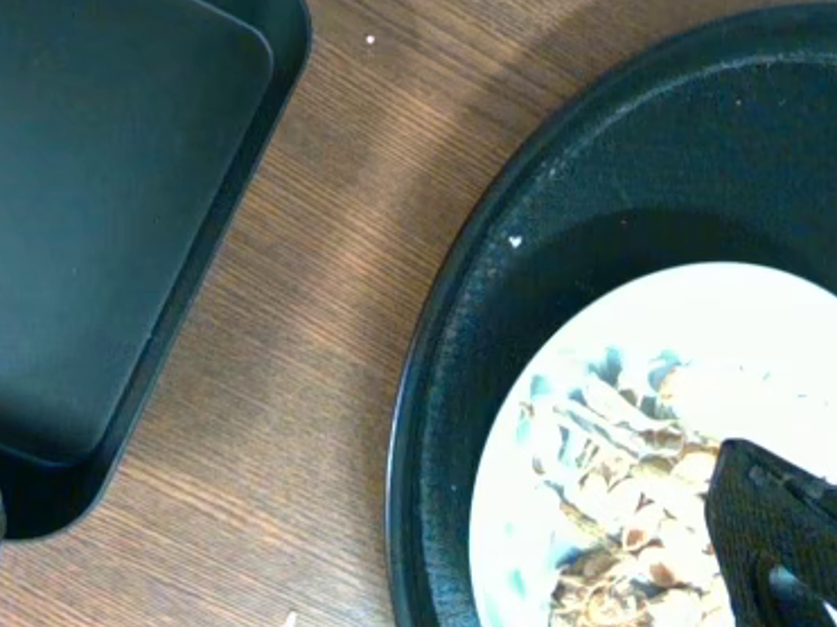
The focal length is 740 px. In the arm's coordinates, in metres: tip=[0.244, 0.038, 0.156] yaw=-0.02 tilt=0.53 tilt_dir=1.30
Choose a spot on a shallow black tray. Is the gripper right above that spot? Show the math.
Shallow black tray: pixel (833, 143)
Where the gripper would land: (287, 346)
Gap right in the image ~ 0.218 m
Gap up in the image ~ 0.081 m
Image right, in the arm's axes = (cos(yaw), sin(yaw)) = (cos(-0.02), sin(-0.02)) = (1.000, -0.020)
Image up, in the arm's axes = (-sin(yaw), cos(yaw)) = (0.020, 1.000)
Move = gap right * image right + gap up * image up = 0.218 * (1.000, -0.020) + 0.081 * (0.020, 1.000) = (0.220, 0.077) m
Goal = tip + move = (0.244, 0.038) + (0.220, 0.077) = (0.464, 0.115) m
Length of the move = sqrt(0.220**2 + 0.077**2) = 0.233 m
Lined up (within 0.02 m)? 0.233 >= 0.02, so no
